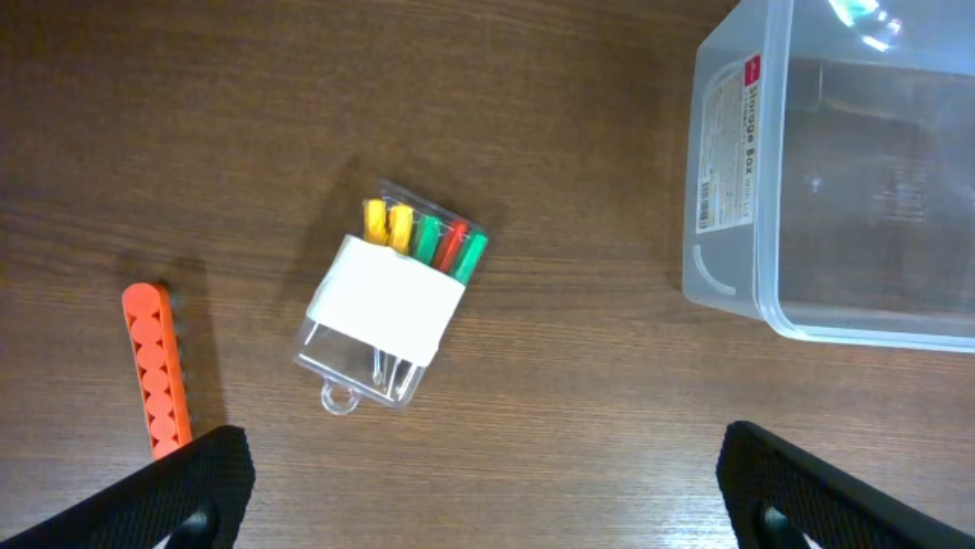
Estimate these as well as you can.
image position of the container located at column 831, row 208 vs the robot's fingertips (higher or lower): higher
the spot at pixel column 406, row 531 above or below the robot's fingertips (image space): below
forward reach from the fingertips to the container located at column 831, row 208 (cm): 23.4
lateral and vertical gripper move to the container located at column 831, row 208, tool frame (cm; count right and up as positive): (22.1, -2.8)
